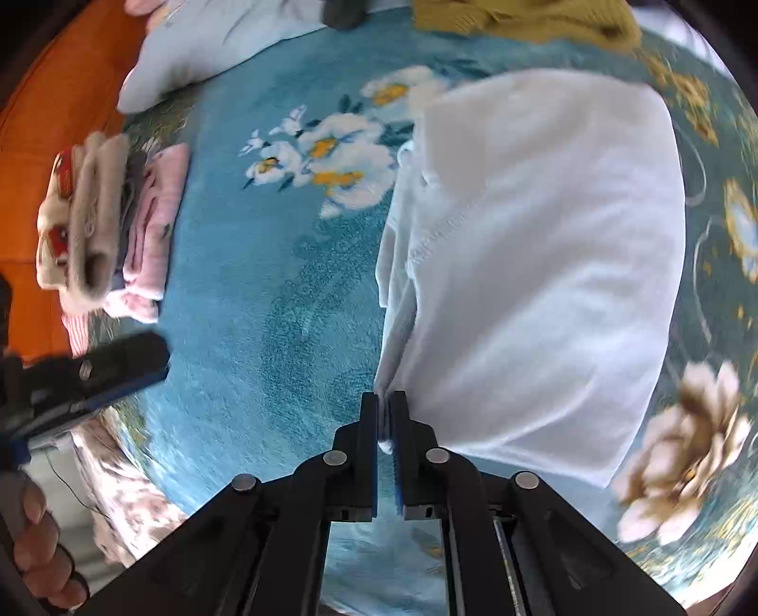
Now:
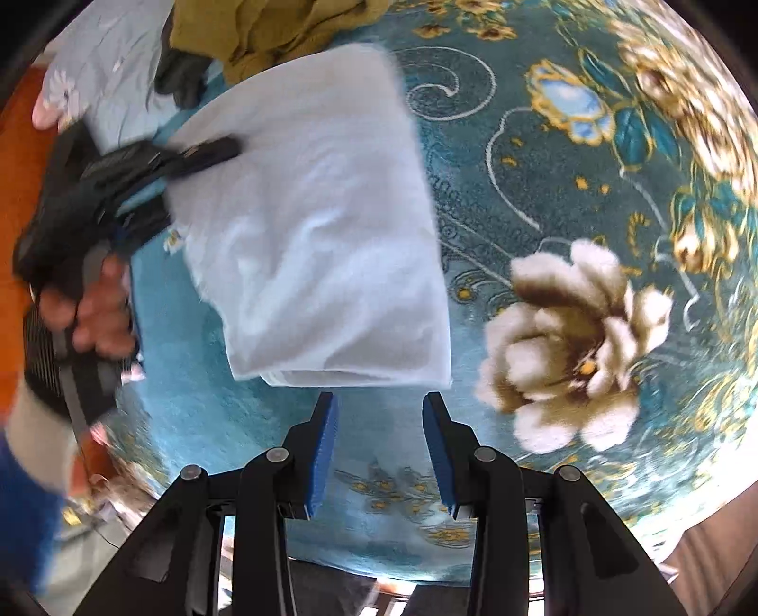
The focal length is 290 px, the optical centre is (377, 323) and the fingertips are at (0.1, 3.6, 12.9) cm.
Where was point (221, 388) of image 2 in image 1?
[280, 387]
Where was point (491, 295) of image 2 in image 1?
[664, 393]
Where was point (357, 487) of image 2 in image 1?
[432, 551]
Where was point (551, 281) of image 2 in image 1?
[701, 393]
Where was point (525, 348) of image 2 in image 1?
[666, 447]
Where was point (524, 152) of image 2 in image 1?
[716, 265]
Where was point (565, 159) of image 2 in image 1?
[736, 286]
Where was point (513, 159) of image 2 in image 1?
[709, 268]
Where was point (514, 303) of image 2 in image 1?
[675, 405]
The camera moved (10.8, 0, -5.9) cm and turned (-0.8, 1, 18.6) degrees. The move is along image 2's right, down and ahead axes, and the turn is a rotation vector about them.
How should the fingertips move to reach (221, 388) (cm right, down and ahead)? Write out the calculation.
Same point in image 1: (280, 387)
Lens distortion: too large to triangulate
Estimated depth ≈ 28.3 cm
Right of the camera ≈ -17.3 cm
Down from the camera ≈ 7.2 cm
Offset = (right, down, depth) − fingertips = (-17.3, 7.2, 28.3) − (0.1, 3.6, 12.9) = (-17.4, 3.6, 15.4) cm
If I closed now, would that point be between the fingertips? no
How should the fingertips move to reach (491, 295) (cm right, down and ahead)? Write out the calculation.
Same point in image 1: (664, 393)
Lens distortion: too large to triangulate
Estimated depth ≈ 16.8 cm
Right of the camera ≈ 7.0 cm
Down from the camera ≈ -1.7 cm
Offset = (right, down, depth) − fingertips = (7.0, -1.7, 16.8) − (0.1, 3.6, 12.9) = (6.9, -5.3, 3.9) cm
If I closed now, would that point be between the fingertips? no
